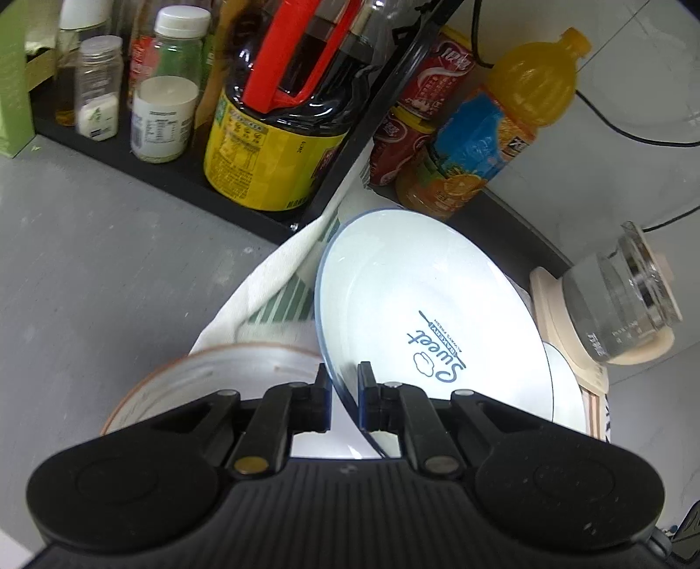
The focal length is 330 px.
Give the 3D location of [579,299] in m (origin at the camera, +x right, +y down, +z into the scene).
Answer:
(0.296, 0.010, 0.338)

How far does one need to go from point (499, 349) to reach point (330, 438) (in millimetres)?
140

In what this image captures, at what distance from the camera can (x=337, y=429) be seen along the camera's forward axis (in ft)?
0.618

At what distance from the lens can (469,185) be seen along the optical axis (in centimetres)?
31.3

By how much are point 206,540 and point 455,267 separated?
232 mm

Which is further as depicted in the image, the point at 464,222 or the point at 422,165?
the point at 464,222

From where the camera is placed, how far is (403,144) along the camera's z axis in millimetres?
310

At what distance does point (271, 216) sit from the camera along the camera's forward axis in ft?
0.789

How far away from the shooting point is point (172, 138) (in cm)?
21.5

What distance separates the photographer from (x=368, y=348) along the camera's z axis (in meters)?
0.185

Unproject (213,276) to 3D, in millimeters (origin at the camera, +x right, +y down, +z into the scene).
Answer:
(-97, -11, 222)

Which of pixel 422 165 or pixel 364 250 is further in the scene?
pixel 422 165

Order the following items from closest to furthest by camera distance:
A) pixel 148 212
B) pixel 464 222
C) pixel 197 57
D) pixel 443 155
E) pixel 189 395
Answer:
1. pixel 189 395
2. pixel 197 57
3. pixel 148 212
4. pixel 443 155
5. pixel 464 222

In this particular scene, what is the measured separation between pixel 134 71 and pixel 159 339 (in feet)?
0.738

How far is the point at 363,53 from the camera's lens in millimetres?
156

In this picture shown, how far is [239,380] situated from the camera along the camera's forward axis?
0.175 metres

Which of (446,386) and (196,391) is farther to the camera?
(446,386)

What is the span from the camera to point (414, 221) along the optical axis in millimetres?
225

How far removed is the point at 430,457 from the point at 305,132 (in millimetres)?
185

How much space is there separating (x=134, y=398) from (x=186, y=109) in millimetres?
207

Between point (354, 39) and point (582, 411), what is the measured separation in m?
0.450

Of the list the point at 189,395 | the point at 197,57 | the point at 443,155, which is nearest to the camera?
the point at 189,395

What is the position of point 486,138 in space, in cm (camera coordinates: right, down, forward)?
(13.2, -14.4, 26.4)
